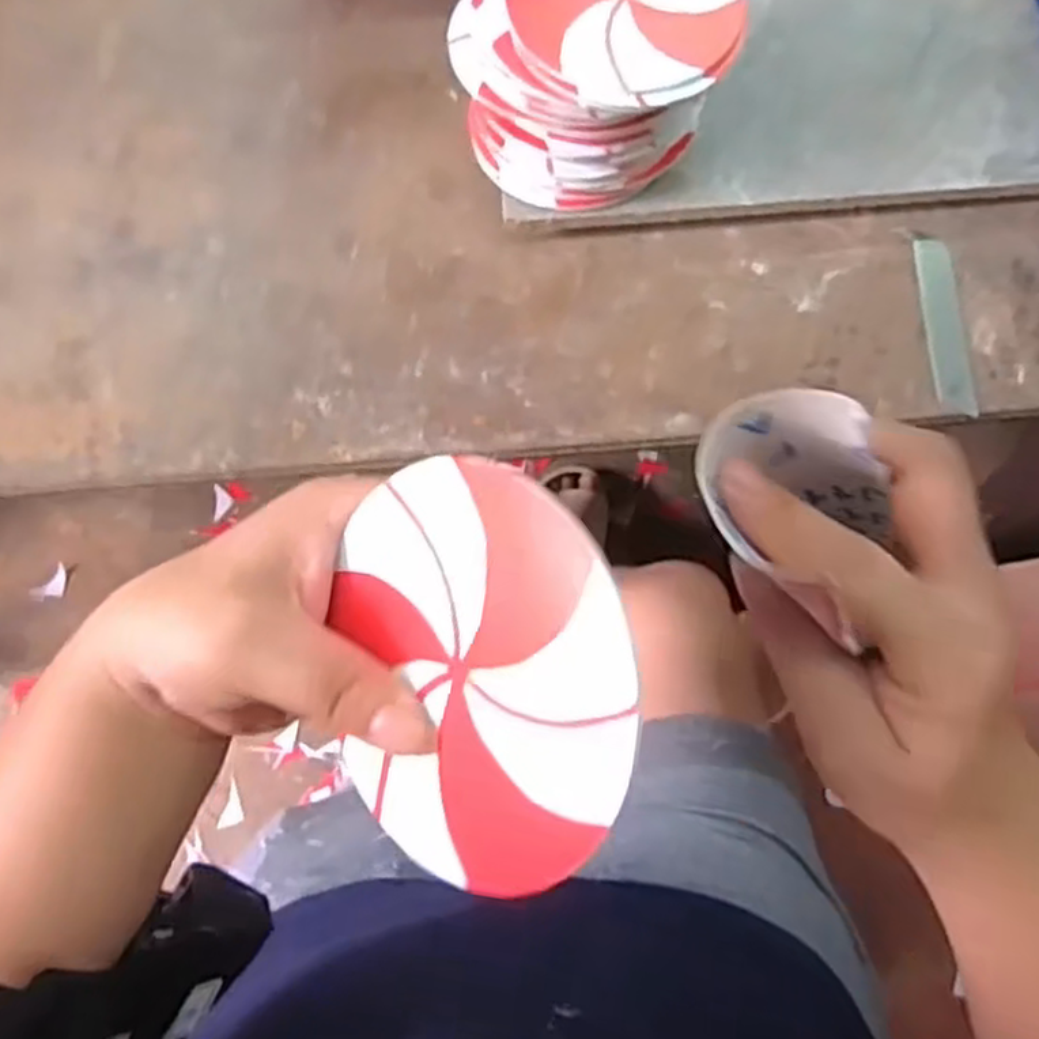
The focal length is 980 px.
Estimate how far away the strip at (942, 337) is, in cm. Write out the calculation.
Edges: (928, 238), (959, 416)
Physical span ~ 8.8 cm
Apparent span = sqrt((959 - 928)**2 + (416 - 238)**2) = 181 px
Depth = focal length * physical span / apparent span = 980 * 8.8 / 181 = 47.6 cm
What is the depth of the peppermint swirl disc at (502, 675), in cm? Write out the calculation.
Edges: (482, 458), (482, 895)
Physical span ~ 10.3 cm
Apparent span = 895 - 458 = 437 px
Depth = focal length * physical span / apparent span = 980 * 10.3 / 437 = 23.1 cm
